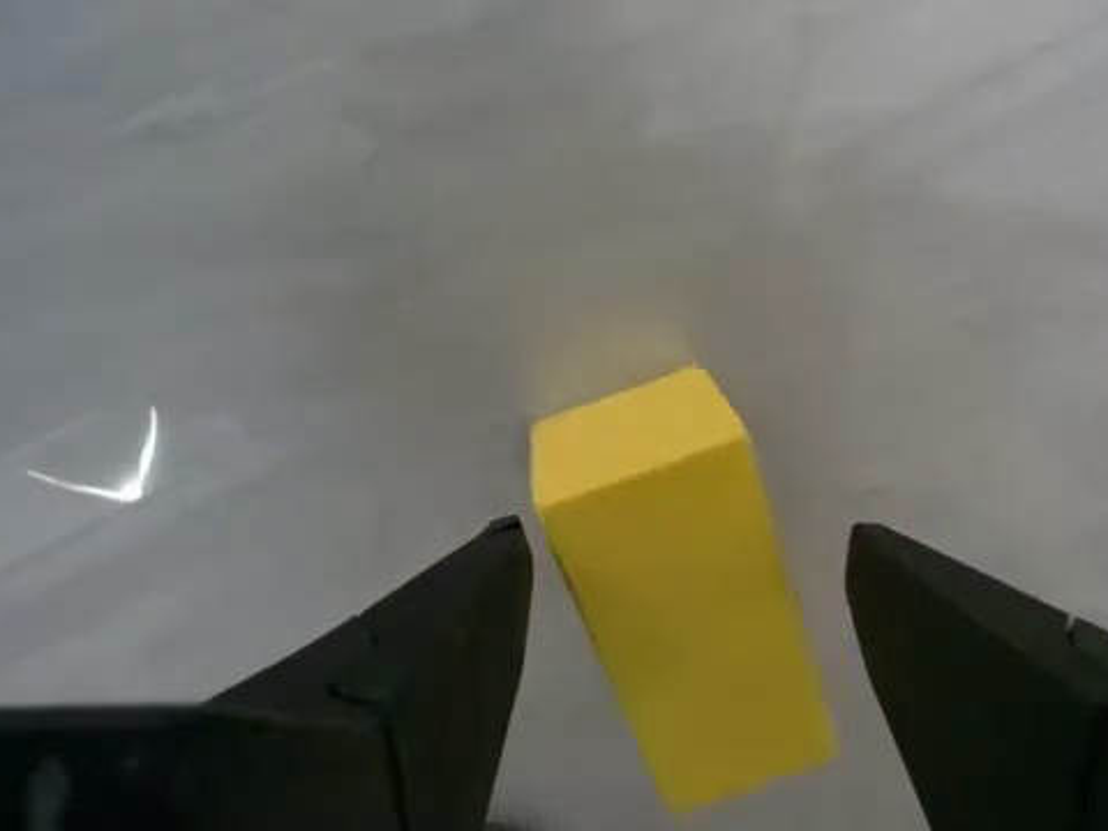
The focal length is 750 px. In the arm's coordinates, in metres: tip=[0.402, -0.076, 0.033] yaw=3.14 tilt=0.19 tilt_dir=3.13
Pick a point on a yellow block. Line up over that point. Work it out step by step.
Yellow block: at (677, 580)
Going straight down, the gripper lands at: (694, 552)
Offset right in the picture: about -0.005 m
Offset up in the picture: about 0.002 m
Picture right, in the arm's axes = (cos(yaw), sin(yaw)) = (cos(3.14), sin(3.14)) = (-1.000, 0.002)
Picture up, in the arm's axes = (-sin(yaw), cos(yaw)) = (-0.002, -1.000)
Move = offset right * picture right + offset up * picture up = -0.005 * (-1.000, 0.002) + 0.002 * (-0.002, -1.000) = (0.005, -0.002) m
New position = tip + move = (0.402, -0.076) + (0.005, -0.002) = (0.407, -0.078) m
Length of the move = sqrt(0.005^2 + (-0.002)^2) = 0.005 m
Lined up before moving (within 0.02 m)? 0.005 < 0.02, so yes
